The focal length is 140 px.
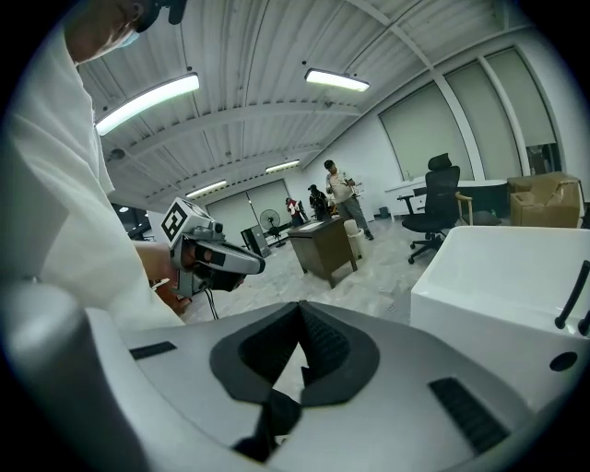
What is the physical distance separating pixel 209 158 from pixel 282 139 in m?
1.80

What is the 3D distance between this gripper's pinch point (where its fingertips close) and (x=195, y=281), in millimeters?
190

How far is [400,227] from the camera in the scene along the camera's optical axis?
7.715ft

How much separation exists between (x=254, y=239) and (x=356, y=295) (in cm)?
337.5

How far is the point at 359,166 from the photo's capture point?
11.252 ft

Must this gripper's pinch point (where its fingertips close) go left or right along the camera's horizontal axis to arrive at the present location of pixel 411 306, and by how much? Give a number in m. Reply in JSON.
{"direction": "right", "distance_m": 0.473}

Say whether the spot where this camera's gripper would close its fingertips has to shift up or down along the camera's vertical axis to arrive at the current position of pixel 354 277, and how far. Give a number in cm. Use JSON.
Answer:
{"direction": "down", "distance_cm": 45.4}

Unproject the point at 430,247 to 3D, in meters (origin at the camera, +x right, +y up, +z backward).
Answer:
(1.478, -0.131, -1.247)

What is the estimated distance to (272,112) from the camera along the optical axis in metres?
1.76

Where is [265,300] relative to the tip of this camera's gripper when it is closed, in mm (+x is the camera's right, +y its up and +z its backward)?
(-464, -854, -1715)

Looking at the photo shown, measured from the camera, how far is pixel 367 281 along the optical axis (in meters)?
1.42

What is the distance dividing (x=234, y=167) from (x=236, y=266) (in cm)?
396.7

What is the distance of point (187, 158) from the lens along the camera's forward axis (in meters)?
2.13

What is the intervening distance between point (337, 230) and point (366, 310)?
2.915ft

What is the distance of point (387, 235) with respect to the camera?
7.470 feet

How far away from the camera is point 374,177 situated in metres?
3.20

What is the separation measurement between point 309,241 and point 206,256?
4.571 feet

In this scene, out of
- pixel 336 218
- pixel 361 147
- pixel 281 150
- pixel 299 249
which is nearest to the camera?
pixel 336 218

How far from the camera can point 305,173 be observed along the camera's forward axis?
223.62 inches

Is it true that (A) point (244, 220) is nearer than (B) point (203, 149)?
No

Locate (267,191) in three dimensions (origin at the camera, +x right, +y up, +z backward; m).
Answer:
(-1.265, 1.775, -5.324)

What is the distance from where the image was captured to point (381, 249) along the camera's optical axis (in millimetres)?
1939

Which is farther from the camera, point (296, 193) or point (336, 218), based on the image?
point (296, 193)

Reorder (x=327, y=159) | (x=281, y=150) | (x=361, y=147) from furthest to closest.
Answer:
1. (x=327, y=159)
2. (x=281, y=150)
3. (x=361, y=147)

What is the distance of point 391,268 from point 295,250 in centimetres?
133.4

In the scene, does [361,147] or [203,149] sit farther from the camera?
[361,147]

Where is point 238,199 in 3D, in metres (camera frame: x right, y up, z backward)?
(-2.335, 1.387, -4.977)
